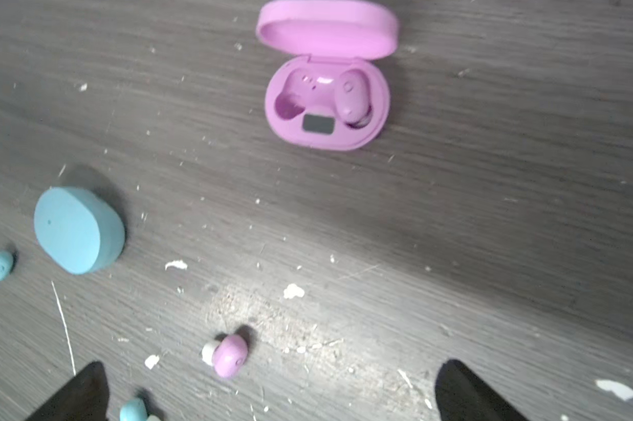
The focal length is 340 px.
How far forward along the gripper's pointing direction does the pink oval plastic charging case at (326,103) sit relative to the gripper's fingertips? 99 millimetres ahead.
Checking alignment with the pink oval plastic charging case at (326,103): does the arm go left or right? Right, as far as I can tell.
